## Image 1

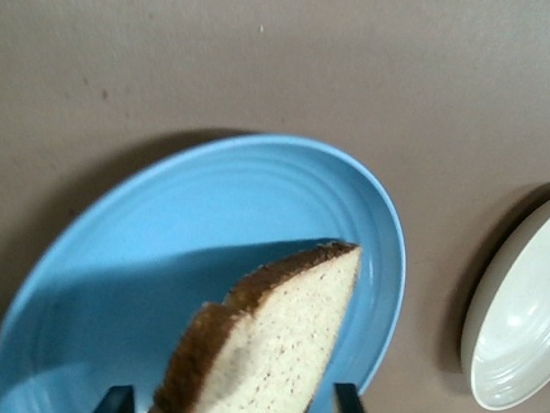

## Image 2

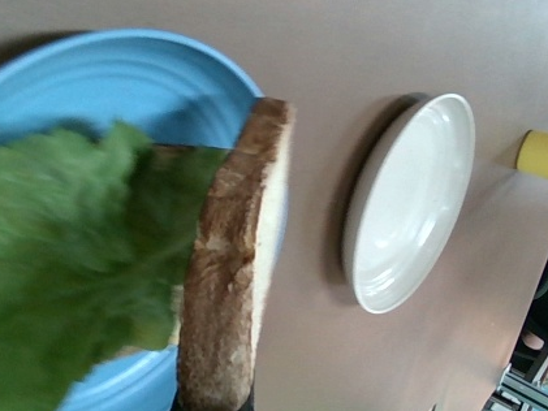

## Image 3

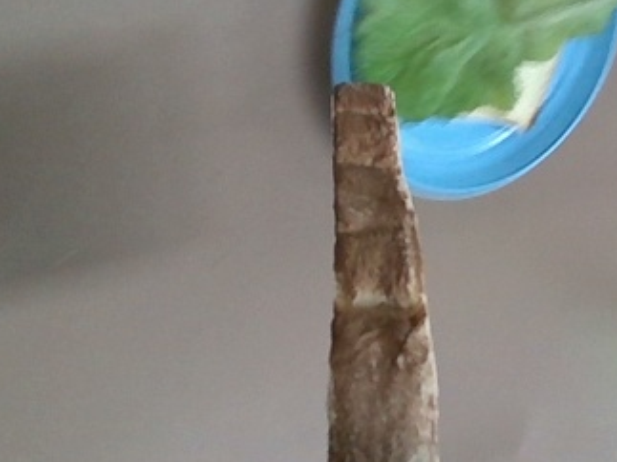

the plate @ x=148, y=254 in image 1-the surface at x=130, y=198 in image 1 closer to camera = the surface at x=130, y=198 in image 1
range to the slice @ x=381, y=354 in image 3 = 12.7 centimeters
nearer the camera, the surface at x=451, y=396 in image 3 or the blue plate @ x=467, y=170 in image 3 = the blue plate @ x=467, y=170 in image 3
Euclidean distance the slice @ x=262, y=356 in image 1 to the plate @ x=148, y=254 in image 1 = 6.1 centimeters
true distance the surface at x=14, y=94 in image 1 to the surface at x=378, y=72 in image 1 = 16.0 centimeters
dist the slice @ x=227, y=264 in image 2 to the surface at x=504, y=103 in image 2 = 58.0 centimeters
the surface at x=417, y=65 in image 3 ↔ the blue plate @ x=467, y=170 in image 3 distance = 10.0 centimeters
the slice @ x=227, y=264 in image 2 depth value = 13.0 centimeters
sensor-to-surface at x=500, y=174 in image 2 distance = 70.8 centimeters
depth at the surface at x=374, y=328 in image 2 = 54.0 centimeters
